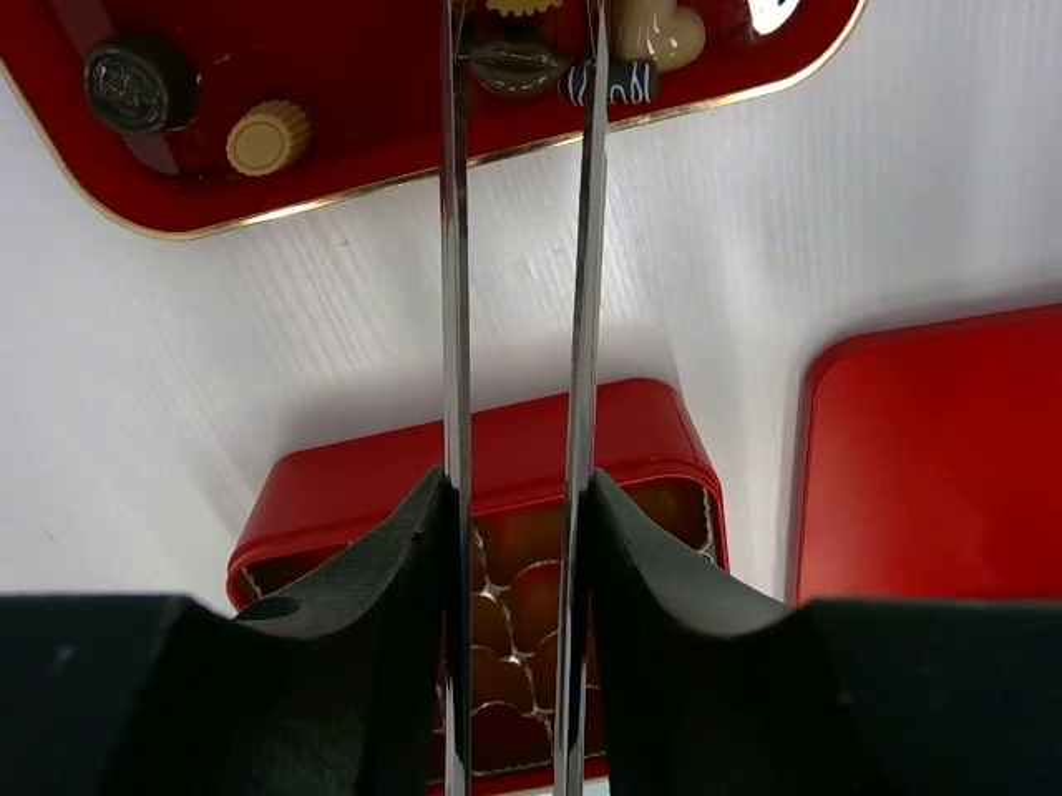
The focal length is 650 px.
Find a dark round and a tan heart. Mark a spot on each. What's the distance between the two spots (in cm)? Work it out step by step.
Dark round: at (141, 90), depth ≈ 18.4 cm
Tan heart: at (661, 32), depth ≈ 18.5 cm
Gap across the image ≈ 15.0 cm
Depth gap = 18.5 - 18.4 = 0.1 cm
Total distance = √(gap across the image² + depth gap²) = √(15.0² + 0.1²) = 15.0 cm
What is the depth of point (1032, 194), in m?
0.23
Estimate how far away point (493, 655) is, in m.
0.28
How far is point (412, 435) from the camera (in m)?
0.26
